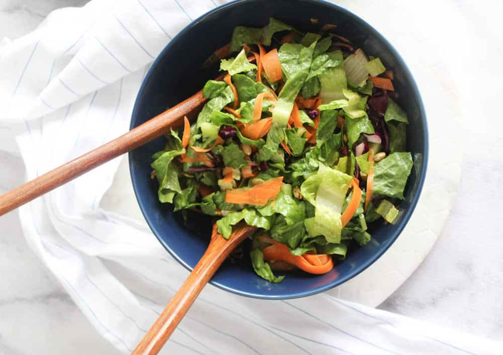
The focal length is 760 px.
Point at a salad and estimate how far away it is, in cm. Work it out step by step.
Location: (292, 147)
Edges: (226, 237), (363, 52)
Size in the image = √((363 − 226)² + (237 − 52)²) = 230 px
Physical size ≈ 19.6 cm
Depth = focal length × physical size ÷ size in the image = 760 × 19.6 ÷ 230 = 64.8 cm
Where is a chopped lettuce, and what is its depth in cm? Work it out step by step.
Location: (292, 86)
Edges: (276, 124), (315, 42)
Size in the image = √((315 − 276)² + (124 − 42)²) = 91 px
Physical size ≈ 7.7 cm
Depth = focal length × physical size ÷ size in the image = 760 × 7.7 ÷ 91 = 64.3 cm
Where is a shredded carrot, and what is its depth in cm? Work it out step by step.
Location: (297, 260)
Edges: (259, 239), (332, 268)
Size in the image = √((332 − 259)² + (268 − 239)²) = 79 px
Physical size ≈ 6.7 cm
Depth = focal length × physical size ÷ size in the image = 760 × 6.7 ÷ 79 = 64.5 cm
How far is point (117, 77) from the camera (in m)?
0.72
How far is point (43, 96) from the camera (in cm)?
72.1
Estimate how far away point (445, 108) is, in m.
0.69
